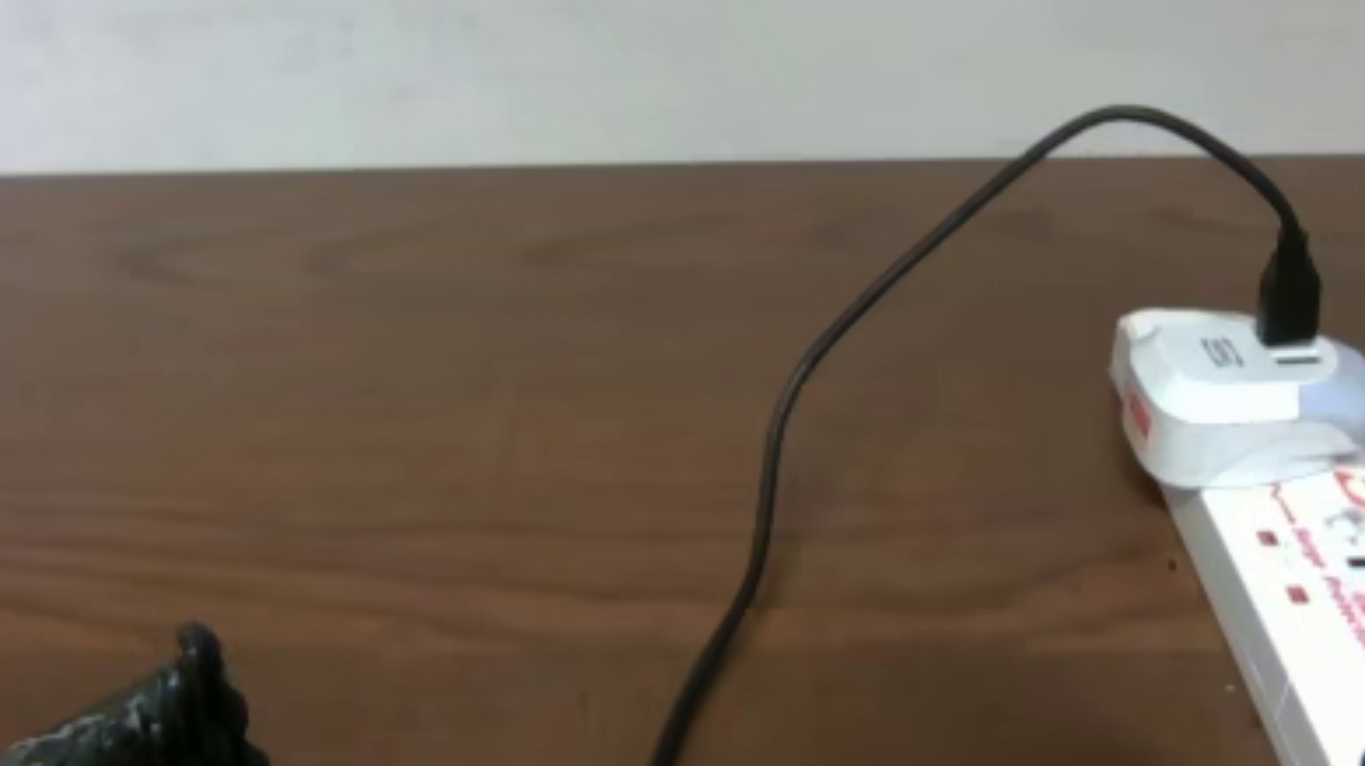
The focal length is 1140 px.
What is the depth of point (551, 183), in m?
0.60
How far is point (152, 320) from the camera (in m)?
0.49
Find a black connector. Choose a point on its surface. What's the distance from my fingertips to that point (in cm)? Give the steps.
Where the fingertips would meet: pixel (788, 754), depth ≈ 9.5 cm
Black connector: pixel (1286, 320), depth ≈ 33.7 cm
Forward = object depth - fingertip depth = 33.7 - 9.5 = 24.2 cm
Right of the fingertips ≈ 14.8 cm
Down from the fingertips ≈ -4.0 cm
Total distance = √(forward² + right² + down²) = √(24.2² + 14.8² + (-4.0)²) = 28.6 cm
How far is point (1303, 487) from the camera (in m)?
0.33
